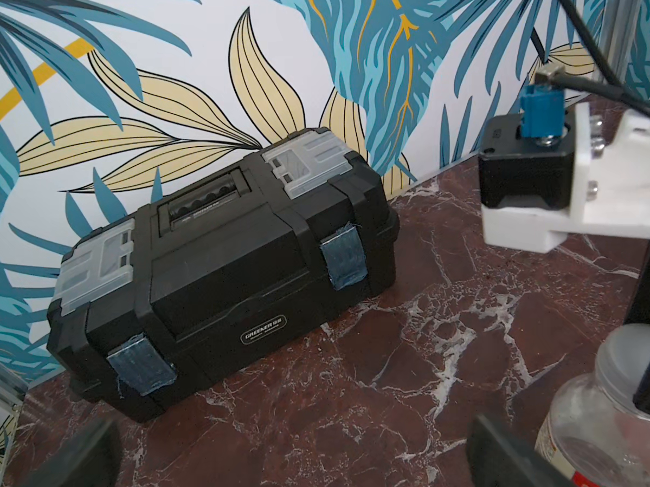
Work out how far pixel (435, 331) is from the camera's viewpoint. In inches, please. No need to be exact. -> 18
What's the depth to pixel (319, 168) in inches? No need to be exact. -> 17
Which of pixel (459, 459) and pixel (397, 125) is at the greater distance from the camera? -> pixel (397, 125)
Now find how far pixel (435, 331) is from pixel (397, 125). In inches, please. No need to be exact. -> 13
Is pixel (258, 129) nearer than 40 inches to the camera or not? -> yes
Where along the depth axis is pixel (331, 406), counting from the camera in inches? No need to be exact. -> 17
